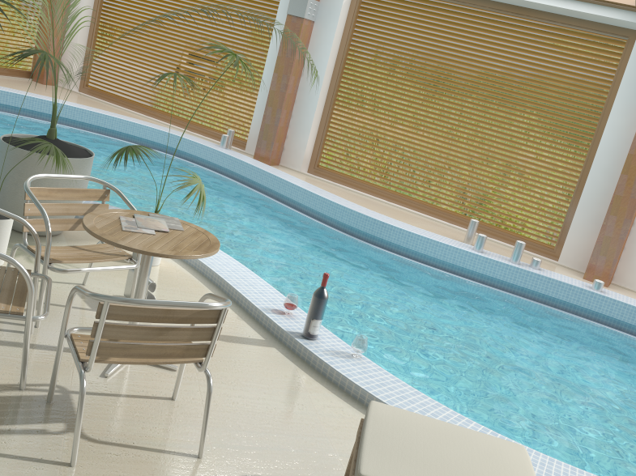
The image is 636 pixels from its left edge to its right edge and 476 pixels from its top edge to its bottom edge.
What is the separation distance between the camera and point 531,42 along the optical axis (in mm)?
9522

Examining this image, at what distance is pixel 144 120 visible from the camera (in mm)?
11940

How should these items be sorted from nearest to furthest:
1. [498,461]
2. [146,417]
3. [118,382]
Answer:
[498,461] → [146,417] → [118,382]

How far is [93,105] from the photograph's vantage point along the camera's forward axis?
1205 centimetres

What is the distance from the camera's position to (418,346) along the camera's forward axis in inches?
231

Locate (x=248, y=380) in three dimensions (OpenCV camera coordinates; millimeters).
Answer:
(-384, 788, 3971)

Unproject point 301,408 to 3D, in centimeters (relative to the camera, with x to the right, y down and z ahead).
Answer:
(-9, 90, 382)

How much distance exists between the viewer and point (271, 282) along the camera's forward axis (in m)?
6.48

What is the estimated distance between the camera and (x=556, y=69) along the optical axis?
9.36m

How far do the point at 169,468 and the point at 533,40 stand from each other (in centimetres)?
813

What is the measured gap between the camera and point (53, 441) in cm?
301

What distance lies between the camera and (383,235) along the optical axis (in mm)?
8612

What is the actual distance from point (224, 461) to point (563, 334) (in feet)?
16.2

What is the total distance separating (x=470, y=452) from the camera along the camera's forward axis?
9.47 feet

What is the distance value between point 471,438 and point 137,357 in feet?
4.71

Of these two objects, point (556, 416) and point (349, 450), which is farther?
point (556, 416)

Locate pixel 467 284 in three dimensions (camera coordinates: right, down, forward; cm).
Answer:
(169, 53, 812)

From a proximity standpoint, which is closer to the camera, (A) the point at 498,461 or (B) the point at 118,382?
(A) the point at 498,461

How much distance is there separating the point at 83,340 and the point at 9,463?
1.87ft

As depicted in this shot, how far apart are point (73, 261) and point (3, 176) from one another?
1.50 meters

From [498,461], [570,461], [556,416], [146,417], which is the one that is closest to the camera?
[498,461]

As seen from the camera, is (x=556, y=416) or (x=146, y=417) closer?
(x=146, y=417)

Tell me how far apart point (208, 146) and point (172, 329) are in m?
7.85
